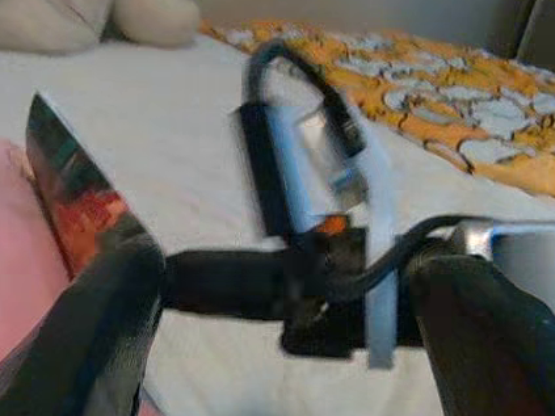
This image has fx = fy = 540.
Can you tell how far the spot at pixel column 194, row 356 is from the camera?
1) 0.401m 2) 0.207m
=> 1) 0.401m
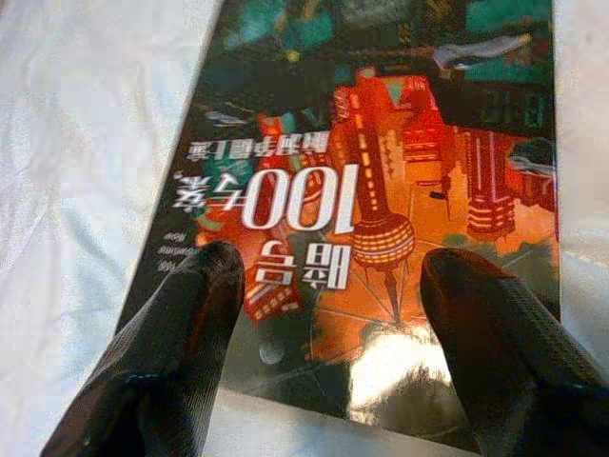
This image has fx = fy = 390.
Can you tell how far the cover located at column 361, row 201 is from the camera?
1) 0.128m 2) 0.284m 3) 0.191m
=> 1) 0.128m
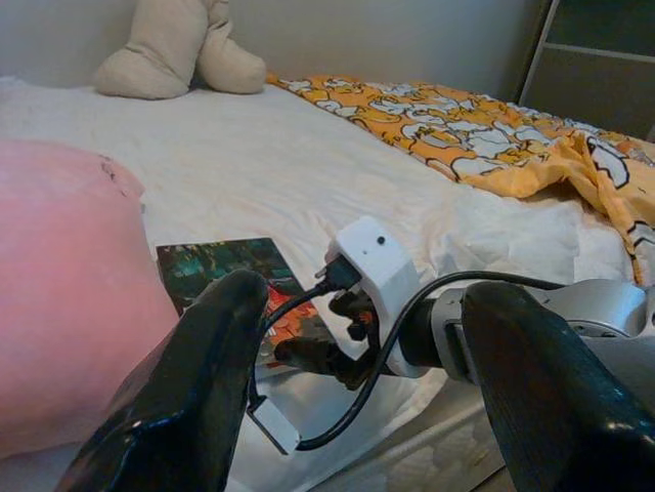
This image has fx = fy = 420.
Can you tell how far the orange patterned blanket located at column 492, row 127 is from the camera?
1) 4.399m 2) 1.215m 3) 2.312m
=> 2) 1.215m
